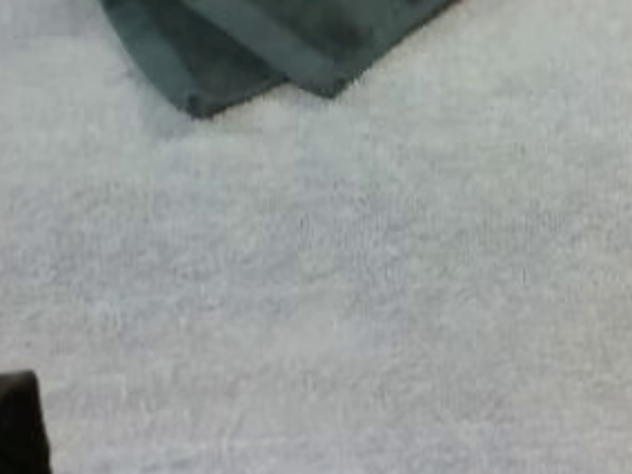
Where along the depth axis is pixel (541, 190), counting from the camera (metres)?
Around 0.517 metres.
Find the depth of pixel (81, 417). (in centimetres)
Depth: 47.5 centimetres.
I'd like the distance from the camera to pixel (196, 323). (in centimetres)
About 49.6 centimetres.
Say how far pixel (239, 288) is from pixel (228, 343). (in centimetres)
Somewhere around 2.6 centimetres.
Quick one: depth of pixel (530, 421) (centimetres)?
Somewhere near 44.7 centimetres.
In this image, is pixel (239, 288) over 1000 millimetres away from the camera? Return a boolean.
False
